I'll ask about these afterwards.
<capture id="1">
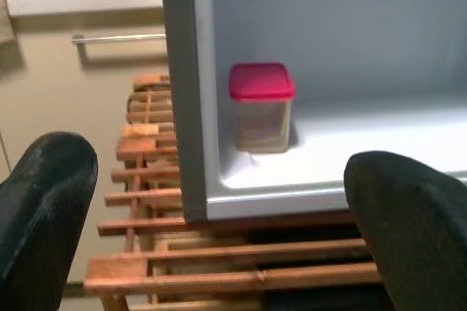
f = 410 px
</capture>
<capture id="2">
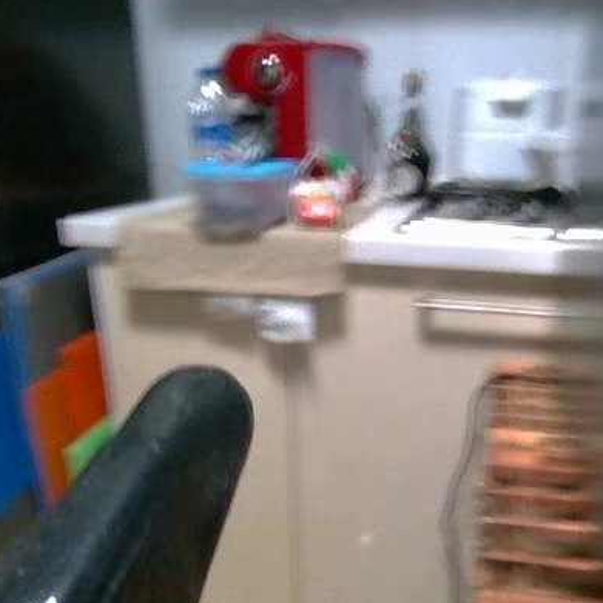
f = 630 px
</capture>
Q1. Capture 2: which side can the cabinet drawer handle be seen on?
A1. Right

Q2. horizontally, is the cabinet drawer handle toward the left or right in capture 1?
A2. Left

